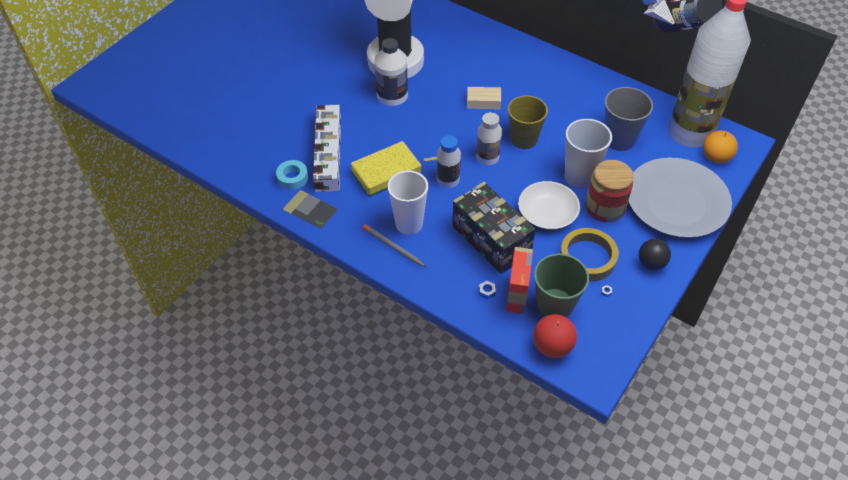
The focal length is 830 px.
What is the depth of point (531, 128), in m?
1.544
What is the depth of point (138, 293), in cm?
245.2
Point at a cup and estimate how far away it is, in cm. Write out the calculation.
Location: (585, 160)
Edges: (586, 187), (589, 119)
Apparent size = √((589 - 586)² + (187 - 119)²) = 68 px
Actual size ≈ 12.5 cm
Depth = focal length × actual size / apparent size = 830 × 12.5 / 68 = 152.6 cm
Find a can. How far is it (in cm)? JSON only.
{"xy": [688, 14], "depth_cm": 149.0}
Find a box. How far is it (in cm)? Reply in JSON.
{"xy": [327, 148], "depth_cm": 155.5}
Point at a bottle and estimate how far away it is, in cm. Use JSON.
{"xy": [489, 140], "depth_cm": 152.4}
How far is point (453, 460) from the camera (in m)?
2.138
